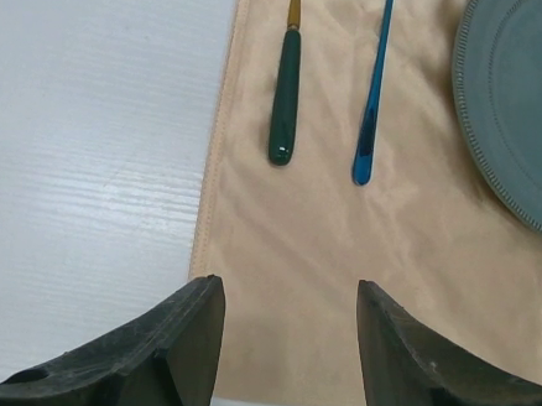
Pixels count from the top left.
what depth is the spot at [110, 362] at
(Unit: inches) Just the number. 3.2
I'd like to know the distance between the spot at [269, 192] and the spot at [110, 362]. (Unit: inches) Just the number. 8.1
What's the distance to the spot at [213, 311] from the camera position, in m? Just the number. 0.132
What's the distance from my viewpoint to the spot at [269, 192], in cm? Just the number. 28.4
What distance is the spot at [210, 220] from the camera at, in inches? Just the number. 10.9
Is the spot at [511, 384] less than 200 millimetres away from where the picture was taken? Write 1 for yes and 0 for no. 1
